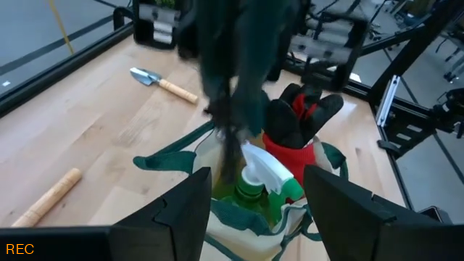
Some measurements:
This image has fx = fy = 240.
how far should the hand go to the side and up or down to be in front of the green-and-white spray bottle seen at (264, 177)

Right by 0.8 inches, down by 2.5 inches

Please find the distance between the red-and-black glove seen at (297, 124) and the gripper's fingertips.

Around 6.6 inches

